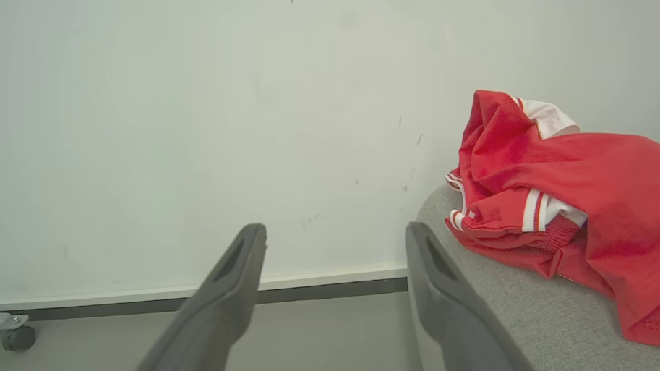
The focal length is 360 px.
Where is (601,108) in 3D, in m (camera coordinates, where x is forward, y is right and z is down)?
(0.572, 0.459, -0.131)

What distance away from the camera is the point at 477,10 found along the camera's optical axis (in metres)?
0.538

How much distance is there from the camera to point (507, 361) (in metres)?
0.060

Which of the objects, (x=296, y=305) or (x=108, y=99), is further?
(x=296, y=305)

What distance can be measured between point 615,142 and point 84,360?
3.213 ft

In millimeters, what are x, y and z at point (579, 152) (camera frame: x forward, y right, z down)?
(300, 222, -30)

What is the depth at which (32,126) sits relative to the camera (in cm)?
66.7

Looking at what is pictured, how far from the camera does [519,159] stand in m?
0.334

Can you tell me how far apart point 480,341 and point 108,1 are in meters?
0.706

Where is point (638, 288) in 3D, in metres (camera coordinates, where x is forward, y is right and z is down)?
(0.209, 0.205, 0.067)

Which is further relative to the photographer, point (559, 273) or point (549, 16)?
point (549, 16)

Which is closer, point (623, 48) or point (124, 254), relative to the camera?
point (623, 48)

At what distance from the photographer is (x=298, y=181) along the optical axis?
2.189 feet

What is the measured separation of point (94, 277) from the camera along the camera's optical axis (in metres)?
0.793

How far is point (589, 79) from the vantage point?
0.558 meters

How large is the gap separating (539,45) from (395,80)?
0.755ft

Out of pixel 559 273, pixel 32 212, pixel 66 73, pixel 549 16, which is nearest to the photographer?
pixel 559 273

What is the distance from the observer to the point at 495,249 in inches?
12.47

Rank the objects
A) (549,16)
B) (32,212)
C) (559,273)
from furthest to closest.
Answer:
1. (32,212)
2. (549,16)
3. (559,273)

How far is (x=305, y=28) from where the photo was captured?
56.9 cm

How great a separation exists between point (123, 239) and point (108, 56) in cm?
36.3

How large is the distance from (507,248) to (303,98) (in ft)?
1.377

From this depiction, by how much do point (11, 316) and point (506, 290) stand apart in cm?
104.3
